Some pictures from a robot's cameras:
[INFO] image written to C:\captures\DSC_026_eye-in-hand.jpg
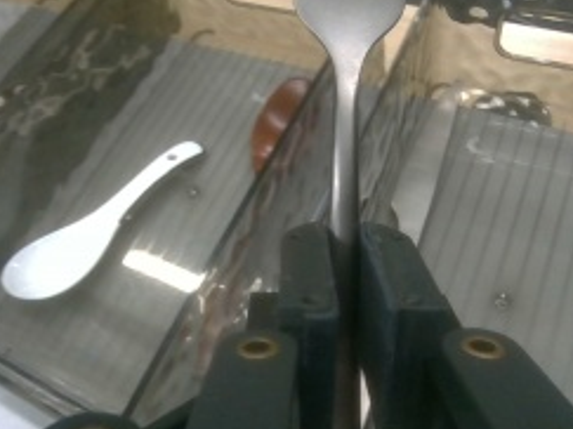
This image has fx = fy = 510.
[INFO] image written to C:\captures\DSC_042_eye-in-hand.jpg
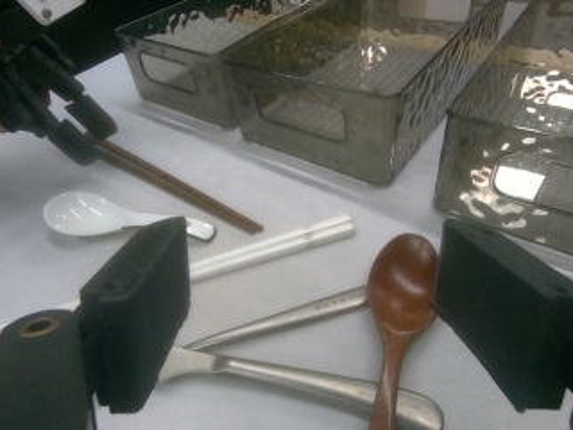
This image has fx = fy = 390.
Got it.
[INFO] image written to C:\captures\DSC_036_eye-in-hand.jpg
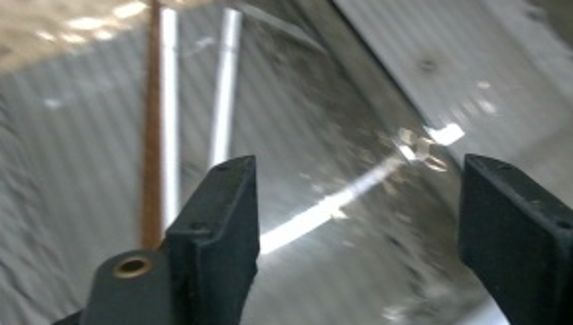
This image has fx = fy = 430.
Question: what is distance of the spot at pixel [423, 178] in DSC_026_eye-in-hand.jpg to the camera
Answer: That's 28.7 centimeters.

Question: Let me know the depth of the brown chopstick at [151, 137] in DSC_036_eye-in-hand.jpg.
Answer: Estimated at 24.6 centimeters.

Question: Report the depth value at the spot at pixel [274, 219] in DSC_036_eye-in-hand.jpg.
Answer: I'd estimate 23.5 centimeters.

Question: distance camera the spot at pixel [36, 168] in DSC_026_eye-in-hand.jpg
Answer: Estimated at 30.5 centimeters.

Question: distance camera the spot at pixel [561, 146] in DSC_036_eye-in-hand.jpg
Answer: Looks like 26.0 centimeters.

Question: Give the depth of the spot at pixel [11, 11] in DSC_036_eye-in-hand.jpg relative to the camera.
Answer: The depth is 25.7 centimeters.

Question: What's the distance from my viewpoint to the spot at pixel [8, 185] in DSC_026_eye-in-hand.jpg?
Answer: Around 29.2 centimeters.

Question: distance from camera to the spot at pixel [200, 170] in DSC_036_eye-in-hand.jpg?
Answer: It's 24.4 centimeters away.

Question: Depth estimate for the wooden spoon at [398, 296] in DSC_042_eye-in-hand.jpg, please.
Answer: 21.4 centimeters or so.

